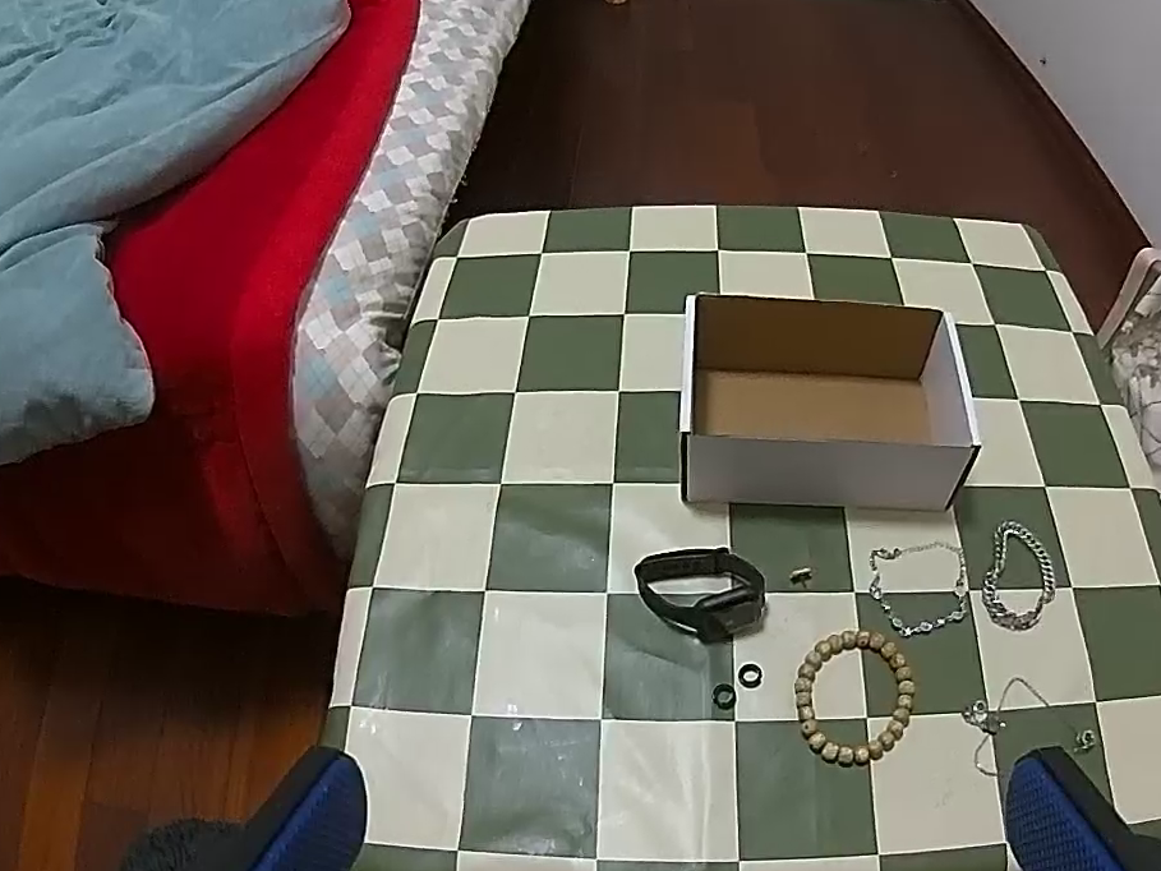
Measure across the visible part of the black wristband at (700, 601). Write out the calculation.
Real size ≈ 5.5 cm
Edges: (700, 548), (700, 640)
Size in pixels = 640 - 548 = 92 px
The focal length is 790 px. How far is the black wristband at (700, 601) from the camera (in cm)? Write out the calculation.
Depth = focal length * real size / size in pixels = 790 * 5.5 / 92 = 47.2 cm
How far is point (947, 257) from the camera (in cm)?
63.2
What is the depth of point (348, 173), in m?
0.652
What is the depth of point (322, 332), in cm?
55.9
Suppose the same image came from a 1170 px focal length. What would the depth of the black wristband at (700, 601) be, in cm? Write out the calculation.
Depth = focal length * real size / size in pixels = 1170 * 5.5 / 92 = 69.9 cm
